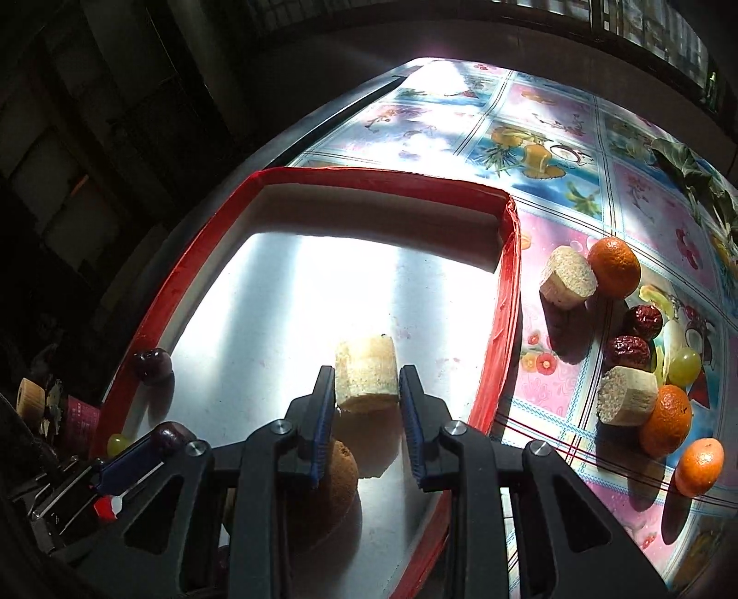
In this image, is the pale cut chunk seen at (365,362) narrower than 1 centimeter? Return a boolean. False
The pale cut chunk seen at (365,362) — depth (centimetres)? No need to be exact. Somewhere near 11 centimeters.
